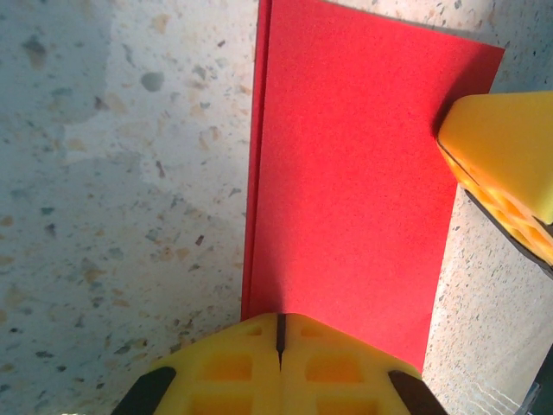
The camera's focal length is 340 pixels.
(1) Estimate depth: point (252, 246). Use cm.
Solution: ~7.9cm
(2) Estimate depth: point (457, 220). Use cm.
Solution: ~14.3cm
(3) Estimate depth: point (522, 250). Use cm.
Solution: ~12.7cm
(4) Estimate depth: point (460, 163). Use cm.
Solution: ~10.4cm
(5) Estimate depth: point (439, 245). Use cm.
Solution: ~13.7cm
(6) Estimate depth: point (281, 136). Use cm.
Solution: ~7.3cm
